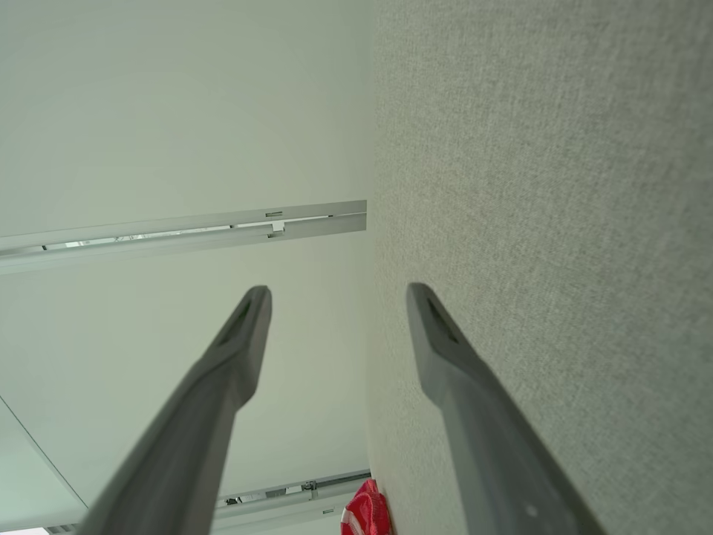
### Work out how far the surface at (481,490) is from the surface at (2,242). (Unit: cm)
Approximately 96.6 cm

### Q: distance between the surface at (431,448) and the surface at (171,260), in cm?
Approximately 69.1 cm

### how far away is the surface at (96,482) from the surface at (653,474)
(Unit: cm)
Approximately 149.4 cm

